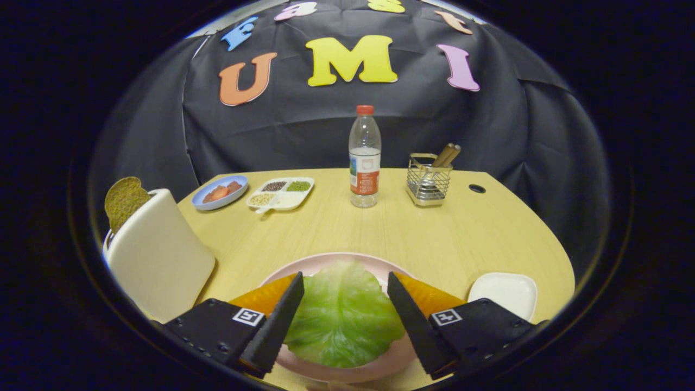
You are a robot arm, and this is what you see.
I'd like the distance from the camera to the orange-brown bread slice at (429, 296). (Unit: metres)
0.09m.
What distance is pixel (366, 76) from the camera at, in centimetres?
51cm.
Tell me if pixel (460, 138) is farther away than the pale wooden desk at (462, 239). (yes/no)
Yes.
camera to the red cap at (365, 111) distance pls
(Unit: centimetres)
28cm.
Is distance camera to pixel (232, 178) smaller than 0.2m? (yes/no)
No.
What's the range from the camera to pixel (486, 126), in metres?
0.55m.
